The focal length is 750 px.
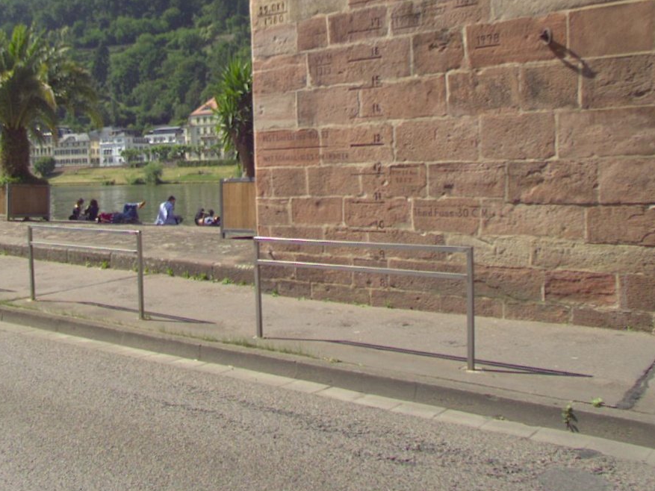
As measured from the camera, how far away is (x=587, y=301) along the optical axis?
712 cm

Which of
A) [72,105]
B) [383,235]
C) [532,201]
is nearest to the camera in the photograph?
[532,201]

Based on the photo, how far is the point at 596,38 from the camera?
6853mm

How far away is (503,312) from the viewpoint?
755 cm

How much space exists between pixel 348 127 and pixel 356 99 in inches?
11.8

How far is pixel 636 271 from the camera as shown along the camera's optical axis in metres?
6.89

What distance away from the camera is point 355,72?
804 cm

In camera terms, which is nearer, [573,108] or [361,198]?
[573,108]

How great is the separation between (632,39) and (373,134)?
8.25 ft

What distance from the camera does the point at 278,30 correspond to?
27.9 feet

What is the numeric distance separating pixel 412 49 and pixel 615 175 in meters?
2.22

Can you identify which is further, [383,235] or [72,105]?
[72,105]

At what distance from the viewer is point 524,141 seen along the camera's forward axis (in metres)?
7.20

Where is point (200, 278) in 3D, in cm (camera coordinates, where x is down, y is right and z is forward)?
(45, -172, 1000)

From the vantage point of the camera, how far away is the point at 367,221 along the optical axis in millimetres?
8174

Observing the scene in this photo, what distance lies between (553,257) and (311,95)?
3024 millimetres

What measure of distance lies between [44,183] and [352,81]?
1402cm

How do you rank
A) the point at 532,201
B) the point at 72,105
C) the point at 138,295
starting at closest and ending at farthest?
the point at 532,201
the point at 138,295
the point at 72,105

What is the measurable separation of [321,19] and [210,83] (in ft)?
15.2

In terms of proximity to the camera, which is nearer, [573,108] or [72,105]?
[573,108]

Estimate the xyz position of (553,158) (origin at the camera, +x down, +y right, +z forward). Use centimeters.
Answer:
(-78, 199, 714)

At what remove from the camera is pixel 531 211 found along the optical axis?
286 inches

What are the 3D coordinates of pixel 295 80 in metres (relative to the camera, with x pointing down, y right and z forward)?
(-1.83, -0.37, 8.47)
